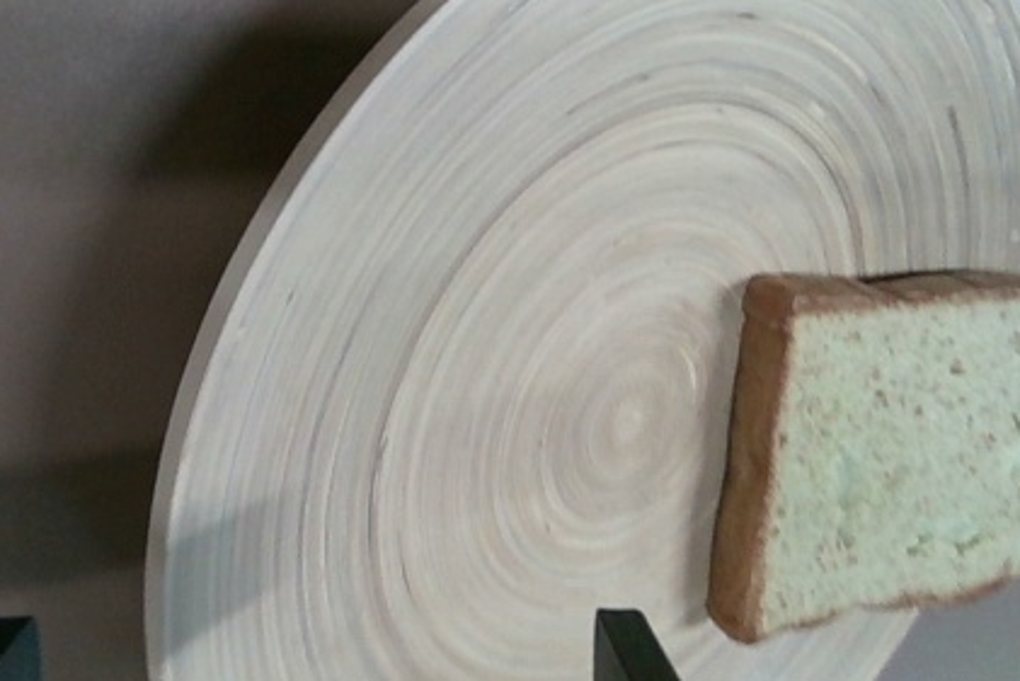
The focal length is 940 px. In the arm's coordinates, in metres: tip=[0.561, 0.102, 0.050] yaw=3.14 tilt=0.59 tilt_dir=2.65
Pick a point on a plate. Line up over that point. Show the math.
Plate: at (752, 59)
Where the gripper would land: (256, 548)
Offset right in the image ≈ 0.148 m
Offset up in the image ≈ 0.083 m
Image right, in the arm's axes = (cos(yaw), sin(yaw)) = (cos(3.14), sin(3.14)) = (-1.000, 0.002)
Image up, in the arm's axes = (-sin(yaw), cos(yaw)) = (-0.002, -1.000)
Move = offset right × image right + offset up × image up = 0.148 × (-1.000, 0.002) + 0.083 × (-0.002, -1.000) = (-0.148, -0.083) m
Goal = tip + move = (0.561, 0.102) + (-0.148, -0.083) = (0.413, 0.019) m
Length of the move = √((-0.148)² + (-0.083)²) = 0.170 m
Lined up already (within 0.02 m)? 0.170 ≥ 0.02, so no
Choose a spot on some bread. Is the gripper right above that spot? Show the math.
Bread: at (931, 422)
Where the gripper would land: (256, 548)
Offset right in the image ≈ 0.217 m
Offset up in the image ≈ -0.031 m (as if seen from straight overhead; perspective puts the point's pixel above the landing spot)
Image right, in the arm's axes = (cos(yaw), sin(yaw)) = (cos(3.14), sin(3.14)) = (-1.000, 0.002)
Image up, in the arm's axes = (-sin(yaw), cos(yaw)) = (-0.002, -1.000)
Move = offset right × image right + offset up × image up = 0.217 × (-1.000, 0.002) + (-0.031) × (-0.002, -1.000) = (-0.217, 0.031) m
Goal = tip + move = (0.561, 0.102) + (-0.217, 0.031) = (0.344, 0.133) m
Length of the move = √((-0.217)² + 0.031²) = 0.219 m
Lined up (within 0.02 m)? 0.219 ≥ 0.02, so no
